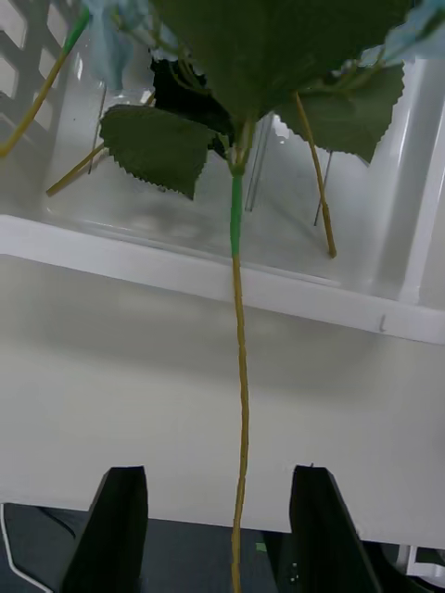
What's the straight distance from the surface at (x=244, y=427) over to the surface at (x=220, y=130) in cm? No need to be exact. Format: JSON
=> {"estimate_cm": 21}
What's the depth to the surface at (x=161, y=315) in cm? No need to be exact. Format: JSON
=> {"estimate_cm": 26}
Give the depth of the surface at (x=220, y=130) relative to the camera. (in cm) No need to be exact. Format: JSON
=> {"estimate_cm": 24}
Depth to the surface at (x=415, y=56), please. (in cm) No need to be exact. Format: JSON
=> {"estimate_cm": 25}
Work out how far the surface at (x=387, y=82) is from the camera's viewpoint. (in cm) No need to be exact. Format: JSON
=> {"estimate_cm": 25}
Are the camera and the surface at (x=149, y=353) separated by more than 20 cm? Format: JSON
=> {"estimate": true}
